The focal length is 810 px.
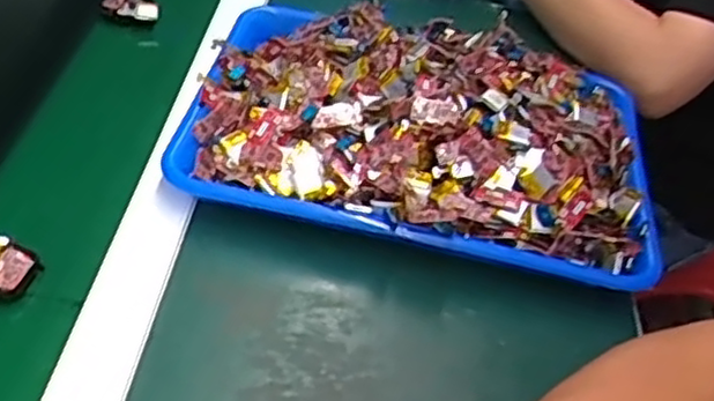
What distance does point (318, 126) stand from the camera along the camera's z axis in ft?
1.88

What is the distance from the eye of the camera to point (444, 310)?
513mm

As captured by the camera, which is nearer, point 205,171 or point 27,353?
point 27,353

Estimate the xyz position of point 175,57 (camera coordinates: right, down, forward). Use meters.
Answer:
(-0.158, -0.124, 0.706)

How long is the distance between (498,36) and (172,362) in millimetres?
345

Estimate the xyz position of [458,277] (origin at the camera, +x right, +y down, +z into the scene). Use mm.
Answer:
(66, 51, 532)

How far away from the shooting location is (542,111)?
1.860 feet

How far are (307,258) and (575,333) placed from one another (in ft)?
0.58

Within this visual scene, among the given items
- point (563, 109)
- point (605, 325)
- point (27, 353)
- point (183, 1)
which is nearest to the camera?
point (27, 353)

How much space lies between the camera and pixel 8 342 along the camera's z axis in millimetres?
450

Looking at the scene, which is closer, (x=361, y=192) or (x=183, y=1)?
(x=361, y=192)

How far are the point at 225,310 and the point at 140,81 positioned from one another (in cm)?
29.2

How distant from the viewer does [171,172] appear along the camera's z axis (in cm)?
52.2

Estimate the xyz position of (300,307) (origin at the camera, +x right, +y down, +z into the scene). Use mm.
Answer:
(-34, 65, 493)

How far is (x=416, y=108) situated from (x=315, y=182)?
0.266 ft

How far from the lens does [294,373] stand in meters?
0.46

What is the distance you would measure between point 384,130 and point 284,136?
0.222ft

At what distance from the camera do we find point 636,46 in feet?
2.41

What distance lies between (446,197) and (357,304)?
0.297 feet

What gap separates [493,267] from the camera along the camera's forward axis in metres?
0.53

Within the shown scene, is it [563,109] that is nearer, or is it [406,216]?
[406,216]

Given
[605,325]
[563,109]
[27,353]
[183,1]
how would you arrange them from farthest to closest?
[183,1]
[563,109]
[605,325]
[27,353]

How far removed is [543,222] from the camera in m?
0.52
